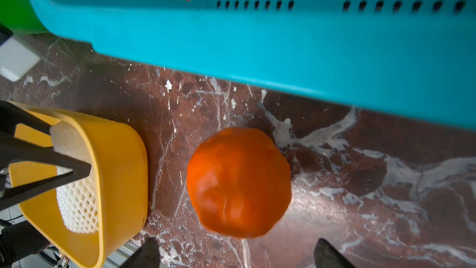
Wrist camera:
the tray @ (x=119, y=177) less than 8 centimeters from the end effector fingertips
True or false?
False.

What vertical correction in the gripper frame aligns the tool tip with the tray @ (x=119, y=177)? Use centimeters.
2.2 centimeters down.

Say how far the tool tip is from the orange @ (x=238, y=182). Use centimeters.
3.1 centimeters.

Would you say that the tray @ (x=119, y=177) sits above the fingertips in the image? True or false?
True.

